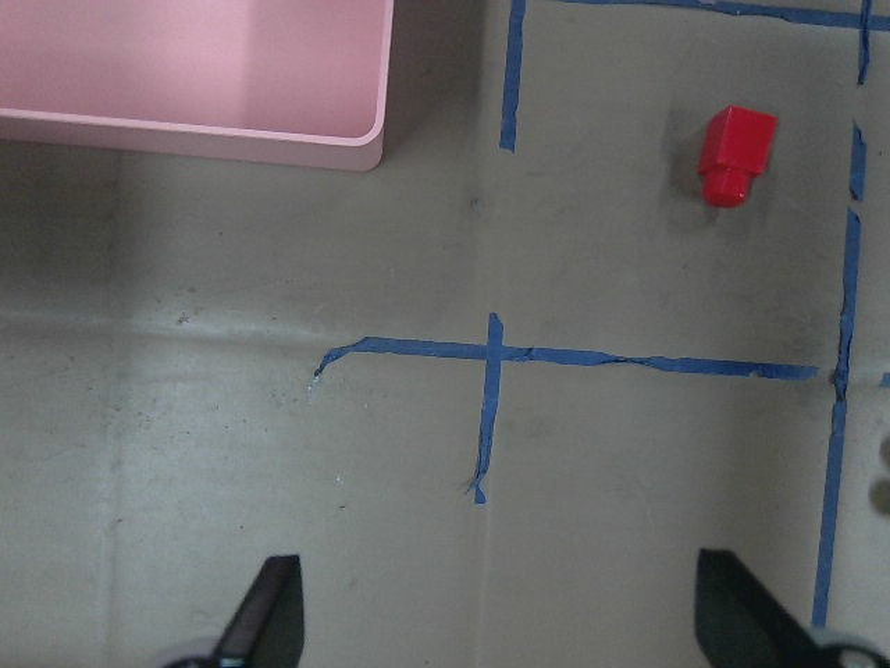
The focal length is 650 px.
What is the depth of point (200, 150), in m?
0.394
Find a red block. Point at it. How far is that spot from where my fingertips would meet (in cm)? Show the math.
Where the fingertips would meet: pixel (495, 567), depth: about 16.0 cm
Red block: pixel (740, 132), depth: about 39.9 cm
Ahead = object depth - fingertip depth = 39.9 - 16.0 = 23.9 cm
Right of the fingertips: about 16.9 cm
Down from the fingertips: about -18.2 cm
Distance = sqrt(ahead^2 + right^2 + down^2) = sqrt(23.9^2 + 16.9^2 + (-18.2)^2) = 34.5 cm
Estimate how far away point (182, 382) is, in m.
0.428
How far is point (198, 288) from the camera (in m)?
0.426
